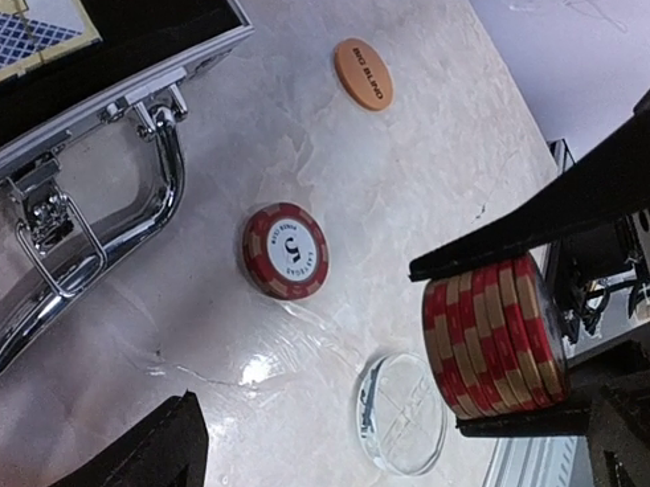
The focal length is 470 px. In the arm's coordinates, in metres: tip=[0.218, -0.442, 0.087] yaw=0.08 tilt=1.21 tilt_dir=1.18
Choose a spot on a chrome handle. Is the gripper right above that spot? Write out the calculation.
Chrome handle: pixel (27, 310)
Where the gripper would land: (213, 420)
Error right in the image ≈ -0.069 m
Error up in the image ≈ 0.020 m
Image right, in the arm's axes = (cos(yaw), sin(yaw)) = (cos(0.08), sin(0.08)) = (0.997, 0.080)
Image up, in the arm's axes = (-sin(yaw), cos(yaw)) = (-0.080, 0.997)
Move = error right * image right + error up * image up = -0.069 * (0.997, 0.080) + 0.020 * (-0.080, 0.997) = (-0.070, 0.014) m
Goal = tip + move = (0.218, -0.442) + (-0.070, 0.014) = (0.148, -0.428) m
Distance to move = sqrt((-0.070)^2 + 0.014^2) = 0.071 m
Lined up (within 0.02 m)? 0.071 >= 0.02, so no
